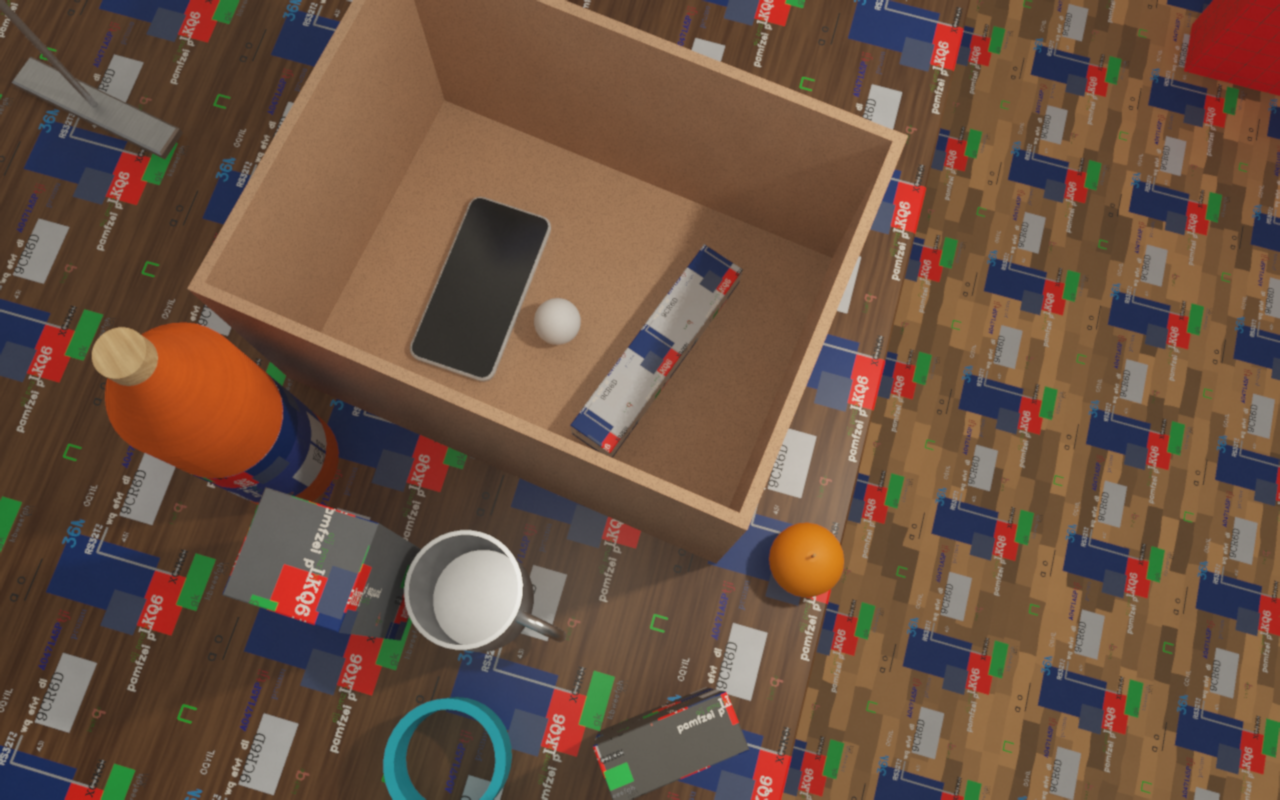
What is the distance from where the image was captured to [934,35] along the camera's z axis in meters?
1.012

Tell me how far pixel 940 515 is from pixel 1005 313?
0.350 m

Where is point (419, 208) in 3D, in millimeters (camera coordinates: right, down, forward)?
(-198, -172, 955)

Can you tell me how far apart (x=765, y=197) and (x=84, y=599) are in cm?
65.1

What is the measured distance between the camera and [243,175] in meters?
0.963

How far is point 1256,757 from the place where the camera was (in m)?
1.551

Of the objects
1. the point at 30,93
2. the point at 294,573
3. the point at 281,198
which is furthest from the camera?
the point at 30,93

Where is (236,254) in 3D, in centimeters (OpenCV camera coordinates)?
(-27.7, -10.0, 73.1)

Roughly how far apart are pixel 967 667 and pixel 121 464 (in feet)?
3.914

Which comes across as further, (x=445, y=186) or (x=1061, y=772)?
(x=1061, y=772)

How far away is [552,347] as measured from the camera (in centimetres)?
92.6

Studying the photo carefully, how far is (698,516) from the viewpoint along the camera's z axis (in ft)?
2.299

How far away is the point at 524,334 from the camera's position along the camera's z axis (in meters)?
0.928

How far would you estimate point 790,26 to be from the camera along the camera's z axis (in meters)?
1.011

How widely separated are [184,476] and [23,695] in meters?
0.208

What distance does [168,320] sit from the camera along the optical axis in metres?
0.928

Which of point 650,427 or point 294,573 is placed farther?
point 650,427
